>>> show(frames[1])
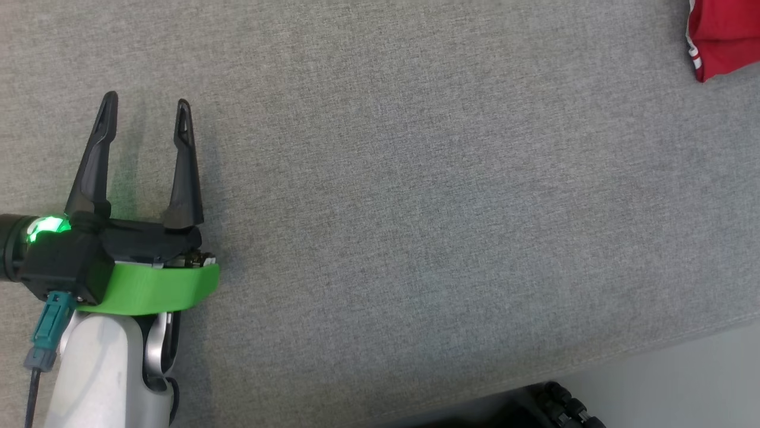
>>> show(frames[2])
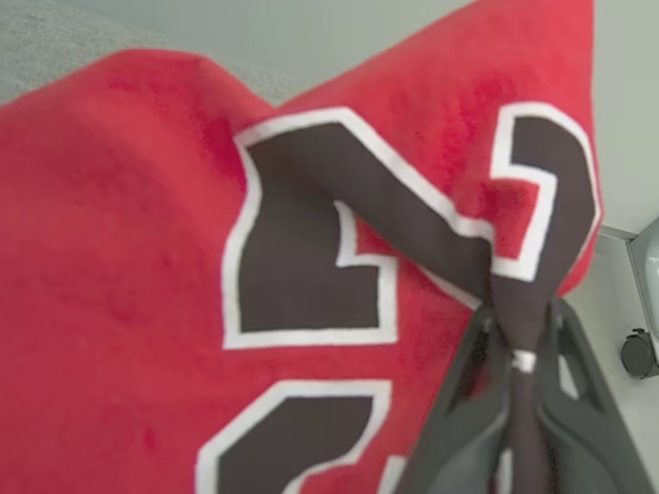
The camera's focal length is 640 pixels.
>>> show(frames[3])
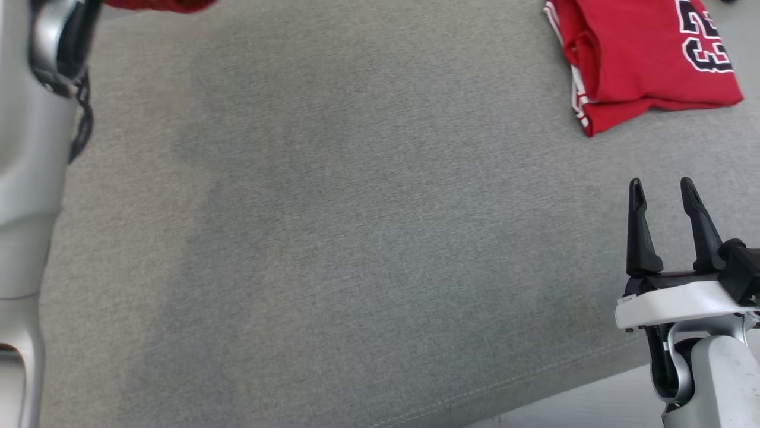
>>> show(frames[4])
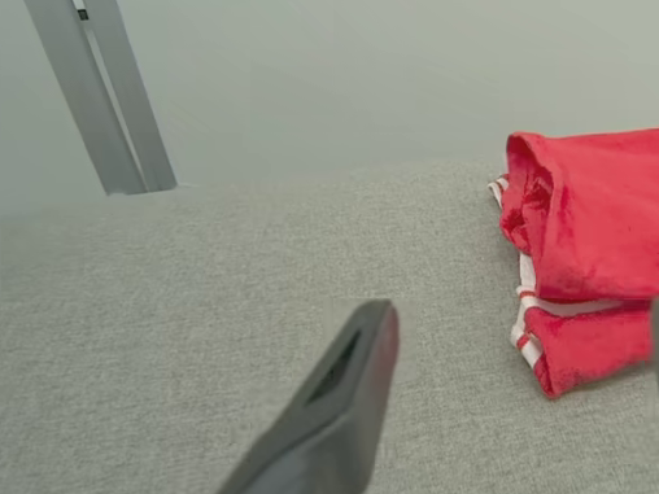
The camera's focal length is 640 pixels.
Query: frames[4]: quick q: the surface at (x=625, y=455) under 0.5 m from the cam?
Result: Yes
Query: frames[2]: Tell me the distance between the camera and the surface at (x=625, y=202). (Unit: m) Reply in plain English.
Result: 0.758 m.
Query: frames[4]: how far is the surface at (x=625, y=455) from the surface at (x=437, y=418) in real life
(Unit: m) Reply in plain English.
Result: Close to 0.070 m.
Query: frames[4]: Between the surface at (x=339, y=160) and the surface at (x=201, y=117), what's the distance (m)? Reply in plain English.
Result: I get 0.149 m.
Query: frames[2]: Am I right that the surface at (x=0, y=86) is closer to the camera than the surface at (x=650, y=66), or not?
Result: Yes
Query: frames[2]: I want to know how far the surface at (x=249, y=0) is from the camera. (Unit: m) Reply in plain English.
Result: Depth: 0.572 m.
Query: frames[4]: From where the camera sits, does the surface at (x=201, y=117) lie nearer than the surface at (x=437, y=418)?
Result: No
